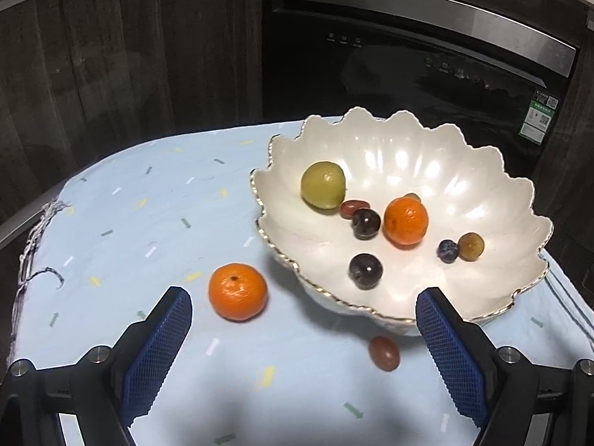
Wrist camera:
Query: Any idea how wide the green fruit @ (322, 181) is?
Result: ~4.4 centimetres
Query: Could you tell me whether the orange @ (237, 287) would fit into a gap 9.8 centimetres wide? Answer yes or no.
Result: Yes
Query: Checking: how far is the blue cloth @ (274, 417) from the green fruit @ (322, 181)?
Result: ~21.1 centimetres
